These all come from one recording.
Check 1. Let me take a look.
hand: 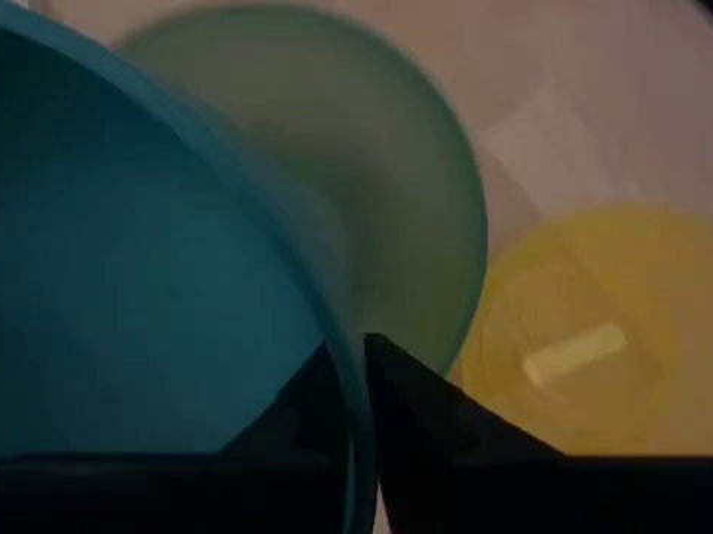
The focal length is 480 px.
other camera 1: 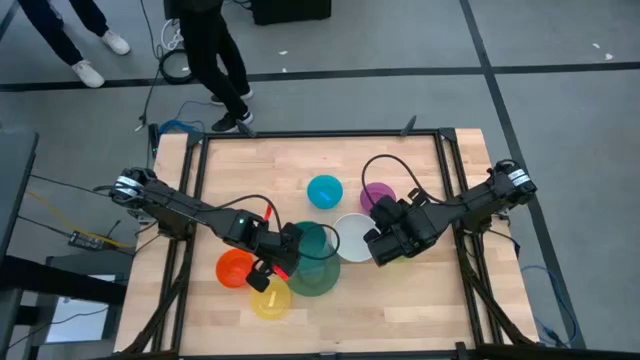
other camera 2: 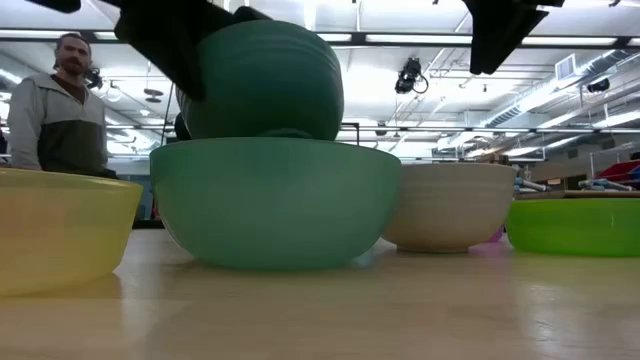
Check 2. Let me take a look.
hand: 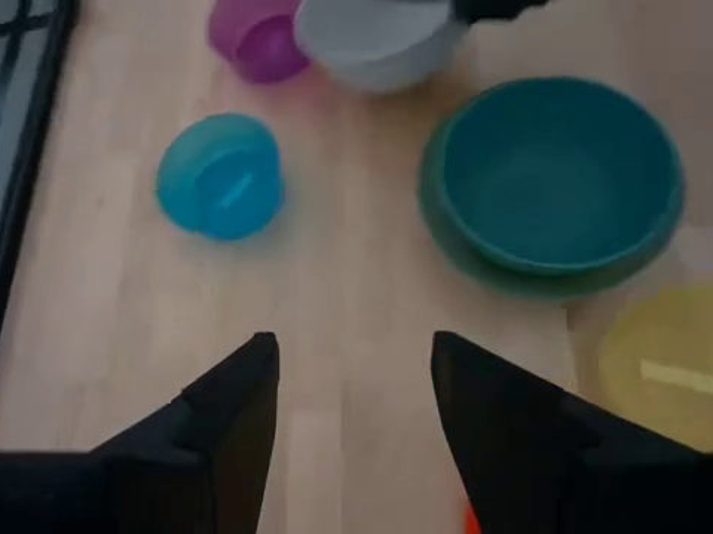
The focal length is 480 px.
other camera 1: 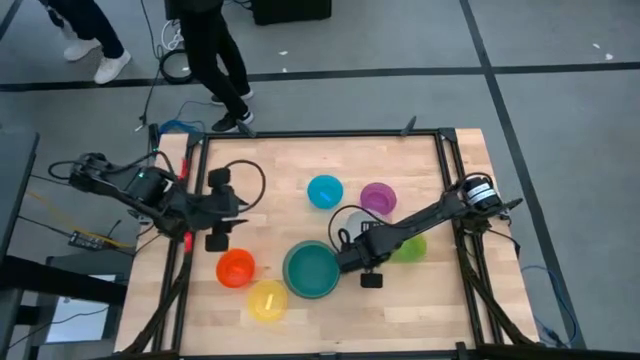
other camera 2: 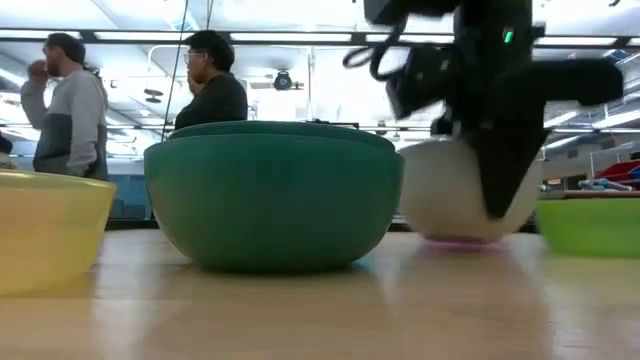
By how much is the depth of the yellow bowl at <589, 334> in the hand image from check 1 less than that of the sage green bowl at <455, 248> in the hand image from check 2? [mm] 116 mm
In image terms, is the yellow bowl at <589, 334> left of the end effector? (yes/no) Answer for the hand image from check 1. No
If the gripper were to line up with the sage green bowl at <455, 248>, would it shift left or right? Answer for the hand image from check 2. Right
